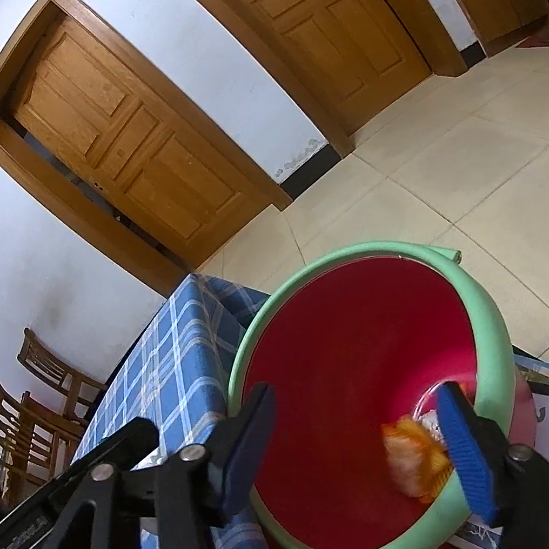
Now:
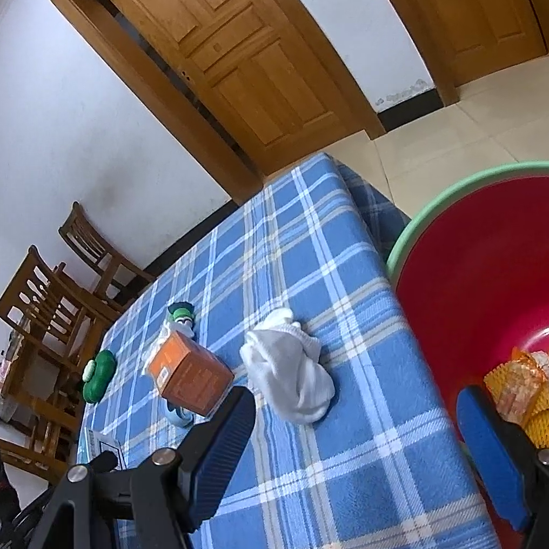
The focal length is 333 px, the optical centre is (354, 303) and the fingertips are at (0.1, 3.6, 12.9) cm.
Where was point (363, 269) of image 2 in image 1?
[200, 405]
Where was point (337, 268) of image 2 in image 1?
[187, 404]
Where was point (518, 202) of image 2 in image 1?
[339, 292]
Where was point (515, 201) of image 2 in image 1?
[335, 292]
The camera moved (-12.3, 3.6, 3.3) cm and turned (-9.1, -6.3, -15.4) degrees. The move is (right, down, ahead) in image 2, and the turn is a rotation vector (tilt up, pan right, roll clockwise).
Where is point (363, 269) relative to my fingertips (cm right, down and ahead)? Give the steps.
Same point in image 1: (200, 405)
Lens distortion: too large to triangulate
Depth ≈ 24.2 cm
Right of the camera = (x − centre x) × depth ÷ focal length = (363 − 354) × 24.2 ÷ 333 = 0.7 cm
Down from the camera = (y − centre y) × depth ÷ focal length = (269 − 303) × 24.2 ÷ 333 = -2.5 cm
From the fingertips = (right, down, depth) − fingertips = (0.7, -2.5, 24.2) − (0.1, 3.6, 12.9) = (0.6, -6.1, 11.3) cm
Would closing now pinch that exact spot? no
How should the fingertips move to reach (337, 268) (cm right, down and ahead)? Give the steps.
Same point in image 1: (187, 404)
Lens distortion: too large to triangulate
Depth ≈ 25.9 cm
Right of the camera = (x − centre x) × depth ÷ focal length = (337 − 354) × 25.9 ÷ 333 = -1.3 cm
Down from the camera = (y − centre y) × depth ÷ focal length = (268 − 303) × 25.9 ÷ 333 = -2.7 cm
From the fingertips = (right, down, depth) − fingertips = (-1.3, -2.7, 25.9) − (0.1, 3.6, 12.9) = (-1.4, -6.3, 13.0) cm
Would closing now pinch that exact spot? no
